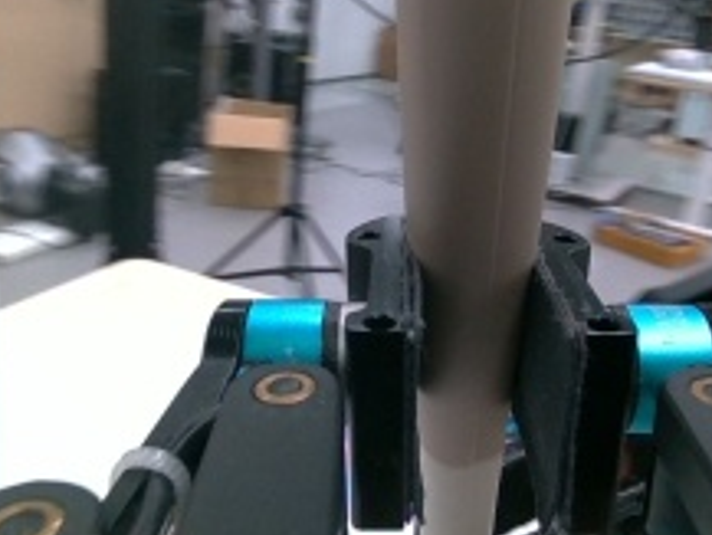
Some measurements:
The camera's distance to the spot at pixel (293, 290) comes out to 204 centimeters.
From the look of it, the spot at pixel (569, 431) is 8 centimeters from the camera.
The camera is separated from the spot at pixel (602, 169) by 358 centimeters.
Along the depth axis, the spot at pixel (342, 24) lies beyond the spot at pixel (628, 57) by 158 centimeters.
